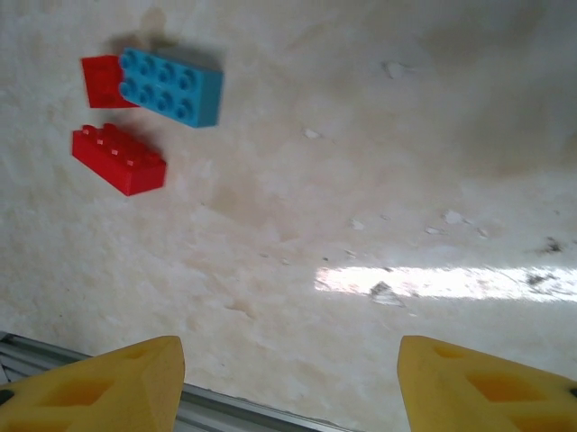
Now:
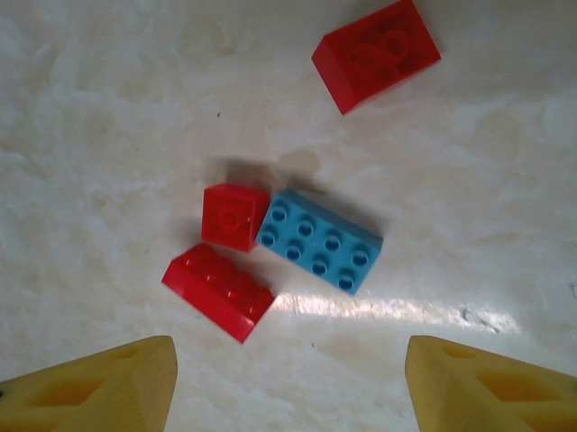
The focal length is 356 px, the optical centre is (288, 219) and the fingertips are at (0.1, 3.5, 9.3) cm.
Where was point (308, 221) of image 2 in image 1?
[147, 62]
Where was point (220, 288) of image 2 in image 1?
[109, 149]
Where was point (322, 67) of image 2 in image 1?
out of view
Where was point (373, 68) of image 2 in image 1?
out of view
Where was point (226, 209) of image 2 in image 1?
[99, 73]
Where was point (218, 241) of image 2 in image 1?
[99, 105]
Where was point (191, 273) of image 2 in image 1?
[87, 141]
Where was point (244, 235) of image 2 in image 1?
[113, 93]
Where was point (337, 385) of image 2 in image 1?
[229, 242]
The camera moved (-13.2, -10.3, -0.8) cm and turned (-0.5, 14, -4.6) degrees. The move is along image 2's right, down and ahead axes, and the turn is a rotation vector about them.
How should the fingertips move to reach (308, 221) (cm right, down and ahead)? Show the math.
Match in image 1: (147, 62)
Lens distortion: small
Without the rotation = (147, 62) rotated by (0.5, -14, 4.6) degrees = (48, 20)
Disparity in x = 48 - 308 = -260 px
Pixels from centre = 48 - 288 = -240 px
Depth = (focal length · move right - pixels from centre · move ahead) / disparity = (356 · (-13.2) - (-240) · (-0.8)) / (-260) = (-4699.2 - 192) / (-260) = -4891.2 / (-260) = 18.8 cm
Right of the camera = (x - centre x) · depth / focal length = (308 - 288) · 18.8 / 356 = 1.1 cm
Down from the camera = (y - centre y) · depth / focal length = (221 - 219) · 18.8 / 356 = 0.1 cm
From the fingertips = (right, down, depth) - fingertips = (1.1, 0.1, 18.8) - (0.1, 3.5, 9.3) = (1.0, -3.4, 9.5) cm
Between the fingers? no
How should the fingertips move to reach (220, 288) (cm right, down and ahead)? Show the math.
Match in image 1: (109, 149)
Lens distortion: small
Without the rotation = (109, 149) rotated by (0.5, -14, 4.6) degrees = (-11, 113)
Disparity in x = -11 - 220 = -231 px
Pixels from centre = -11 - 288 = -299 px
Depth = (focal length · move right - pixels from centre · move ahead) / disparity = (356 · (-13.2) - (-299) · (-0.8)) / (-231) = (-4699.2 - 239.2) / (-231) = -4938.4 / (-231) = 21.4 cm
Right of the camera = (x - centre x) · depth / focal length = (220 - 288) · 21.4 / 356 = -4.1 cm
Down from the camera = (y - centre y) · depth / focal length = (288 - 219) · 21.4 / 356 = 4.1 cm
From the fingertips = (right, down, depth) - fingertips = (-4.1, 4.1, 21.4) - (0.1, 3.5, 9.3) = (-4.2, 0.6, 12.1) cm
Between the fingers? no
